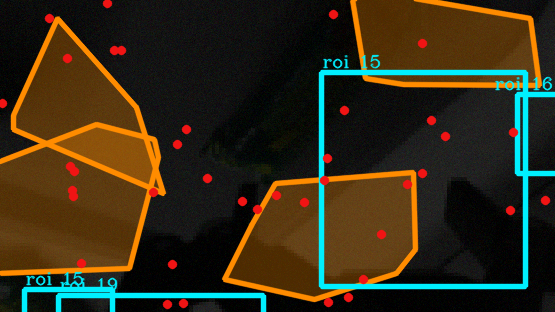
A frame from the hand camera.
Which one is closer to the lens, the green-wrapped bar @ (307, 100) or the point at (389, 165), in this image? The green-wrapped bar @ (307, 100)
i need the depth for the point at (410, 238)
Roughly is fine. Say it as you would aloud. Thirty-four centimetres
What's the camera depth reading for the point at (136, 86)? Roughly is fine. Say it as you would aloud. Eighteen centimetres
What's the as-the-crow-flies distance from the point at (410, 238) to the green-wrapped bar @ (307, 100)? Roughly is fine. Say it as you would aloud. Twenty-three centimetres
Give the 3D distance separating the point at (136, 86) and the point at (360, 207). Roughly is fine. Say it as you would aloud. Twenty centimetres
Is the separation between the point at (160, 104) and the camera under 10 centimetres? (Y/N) N
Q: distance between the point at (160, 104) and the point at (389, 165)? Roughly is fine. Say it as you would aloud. Seventeen centimetres
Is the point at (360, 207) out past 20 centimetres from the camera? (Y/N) Y
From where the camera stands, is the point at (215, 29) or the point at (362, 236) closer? The point at (215, 29)
